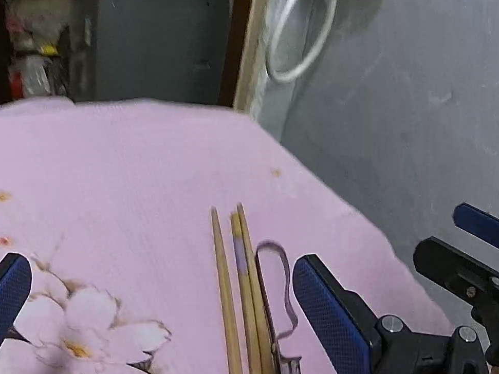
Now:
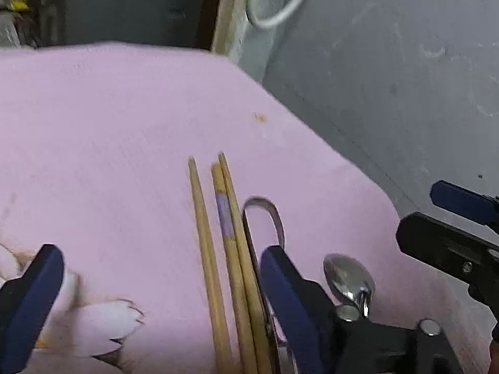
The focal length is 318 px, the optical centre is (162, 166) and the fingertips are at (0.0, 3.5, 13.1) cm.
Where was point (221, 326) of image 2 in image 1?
[234, 347]
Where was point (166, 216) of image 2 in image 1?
[191, 256]
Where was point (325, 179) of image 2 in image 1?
[330, 227]
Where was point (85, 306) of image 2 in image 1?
[123, 325]
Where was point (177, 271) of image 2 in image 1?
[200, 301]
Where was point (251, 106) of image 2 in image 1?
[267, 162]
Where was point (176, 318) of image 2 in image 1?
[197, 338]
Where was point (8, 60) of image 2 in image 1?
[49, 112]
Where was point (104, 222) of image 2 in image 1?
[140, 259]
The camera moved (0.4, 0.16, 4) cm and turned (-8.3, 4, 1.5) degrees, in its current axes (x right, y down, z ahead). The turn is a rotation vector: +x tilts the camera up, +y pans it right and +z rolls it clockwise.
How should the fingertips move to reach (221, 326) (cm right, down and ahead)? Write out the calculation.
Match in image 1: (234, 347)
Lens distortion: too large to triangulate
Estimated depth ≈ 13.9 cm
Right of the camera ≈ 2.9 cm
Down from the camera ≈ 7.8 cm
Offset = (right, down, depth) - fingertips = (2.9, 7.8, 13.9) - (0.0, 3.5, 13.1) = (2.9, 4.3, 0.8) cm
Between the fingers? no
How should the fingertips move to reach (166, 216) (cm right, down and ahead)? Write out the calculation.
Match in image 1: (191, 256)
Lens distortion: small
With the camera's turn undone = (191, 256) rotated by (8.3, -4, -1.5) degrees = (170, 207)
Parallax in y = 207 - 216 = -9 px, too small to triangulate
Estimated depth ≈ 18.8 cm
Right of the camera = (x - centre x) * depth / focal length = (166 - 162) * 18.8 / 318 = 0.2 cm
Down from the camera = (y - centre y) * depth / focal length = (216 - 166) * 18.8 / 318 = 3.0 cm
Offset = (right, down, depth) - fingertips = (0.2, 3.0, 18.8) - (0.0, 3.5, 13.1) = (0.2, -0.5, 5.7) cm
Between the fingers? no
